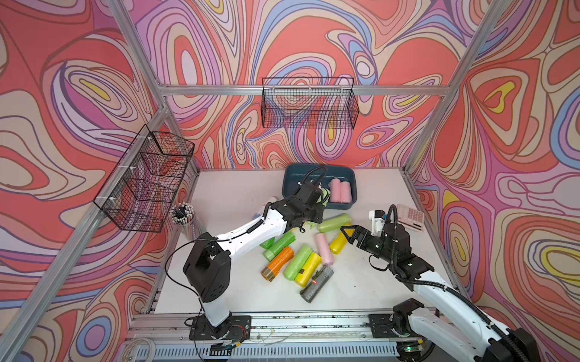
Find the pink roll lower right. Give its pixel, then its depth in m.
(346, 195), 1.066 m
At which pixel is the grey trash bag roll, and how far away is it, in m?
(312, 290), 0.797 m
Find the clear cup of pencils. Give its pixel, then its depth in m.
(183, 214), 0.871 m
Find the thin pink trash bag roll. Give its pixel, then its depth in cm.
(323, 243), 90.5 cm
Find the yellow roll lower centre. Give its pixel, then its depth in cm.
(303, 279), 82.2 cm
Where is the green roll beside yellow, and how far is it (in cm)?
(301, 256), 86.8 cm
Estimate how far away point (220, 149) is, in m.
1.15
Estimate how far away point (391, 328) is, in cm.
73.6
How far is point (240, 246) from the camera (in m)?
0.48
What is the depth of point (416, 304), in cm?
66.2
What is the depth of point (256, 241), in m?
0.51
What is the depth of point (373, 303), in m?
0.81
